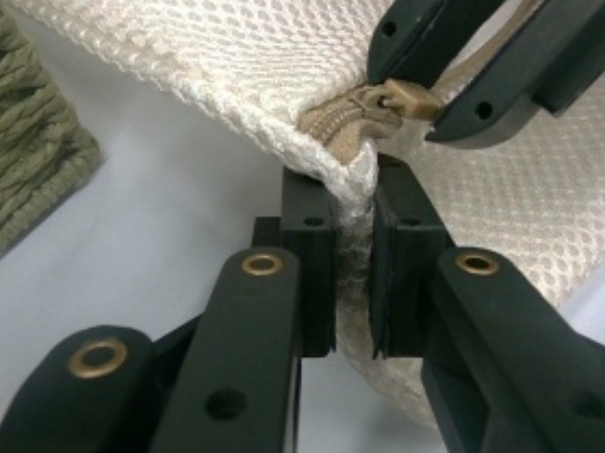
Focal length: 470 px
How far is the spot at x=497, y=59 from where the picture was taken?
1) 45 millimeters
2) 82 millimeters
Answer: 2
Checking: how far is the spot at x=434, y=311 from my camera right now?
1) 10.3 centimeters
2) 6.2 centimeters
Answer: 2
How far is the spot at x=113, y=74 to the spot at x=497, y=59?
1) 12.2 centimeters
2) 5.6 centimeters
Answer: 1
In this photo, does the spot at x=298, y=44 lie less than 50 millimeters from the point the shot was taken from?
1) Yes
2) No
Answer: 2
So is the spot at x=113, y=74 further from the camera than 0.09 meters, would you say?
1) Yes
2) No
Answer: 1
